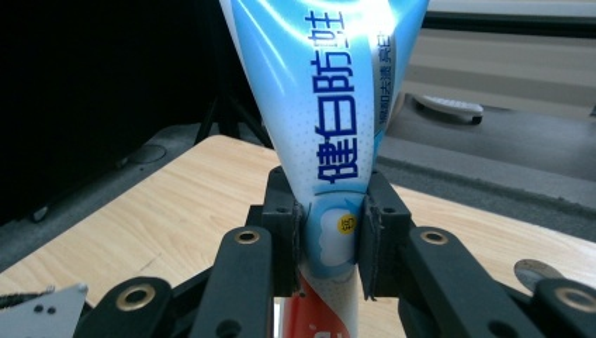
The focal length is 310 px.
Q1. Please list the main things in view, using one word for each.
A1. Tube, gripper, table

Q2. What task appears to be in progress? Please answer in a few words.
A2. Grasping a tube

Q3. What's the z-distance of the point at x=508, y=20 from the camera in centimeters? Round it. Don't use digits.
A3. eighty-six centimetres

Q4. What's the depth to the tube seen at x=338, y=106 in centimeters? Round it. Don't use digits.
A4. seven centimetres

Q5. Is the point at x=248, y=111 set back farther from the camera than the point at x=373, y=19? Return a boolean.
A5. true

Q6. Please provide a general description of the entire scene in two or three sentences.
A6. A black gripper holds a blue, white and red tube with Chinese lettering upright between its jaws. Beneath it is a light wood-grain tabletop. The background contains a dark area on the left and grey surfaces on the right.

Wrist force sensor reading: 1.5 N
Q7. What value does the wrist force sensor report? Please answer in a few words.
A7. 1.5 N

